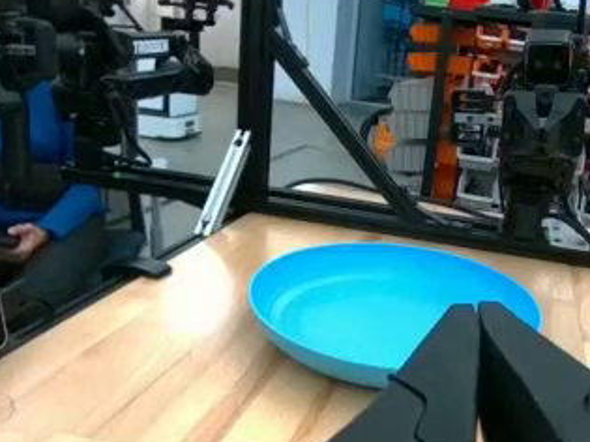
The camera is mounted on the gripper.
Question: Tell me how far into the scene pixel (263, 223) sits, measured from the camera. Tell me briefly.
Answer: Pixel (263, 223) appears at a camera distance of 772 millimeters.

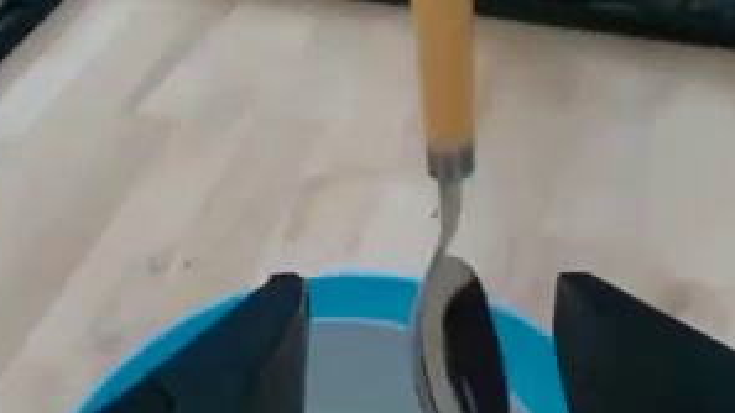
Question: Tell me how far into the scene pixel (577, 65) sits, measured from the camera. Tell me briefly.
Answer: Pixel (577, 65) appears at a camera distance of 526 millimeters.

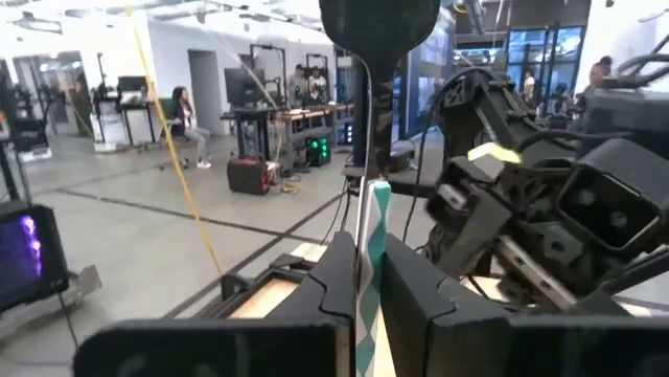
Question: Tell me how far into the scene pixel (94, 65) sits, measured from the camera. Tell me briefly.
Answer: Pixel (94, 65) appears at a camera distance of 5376 millimeters.

